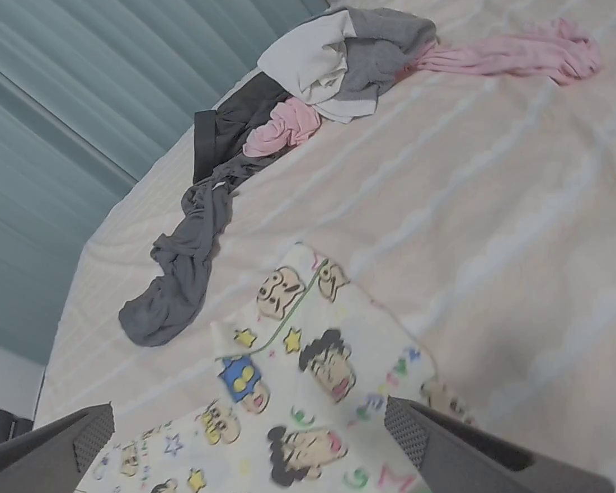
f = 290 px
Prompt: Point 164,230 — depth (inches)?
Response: 21.6 in

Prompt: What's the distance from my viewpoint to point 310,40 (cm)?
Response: 39.3 cm

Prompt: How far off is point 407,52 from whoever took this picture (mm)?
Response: 361 mm

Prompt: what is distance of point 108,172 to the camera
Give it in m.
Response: 1.152 m

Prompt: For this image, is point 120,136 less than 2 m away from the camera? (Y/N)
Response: Y

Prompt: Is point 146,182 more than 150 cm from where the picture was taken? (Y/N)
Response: N

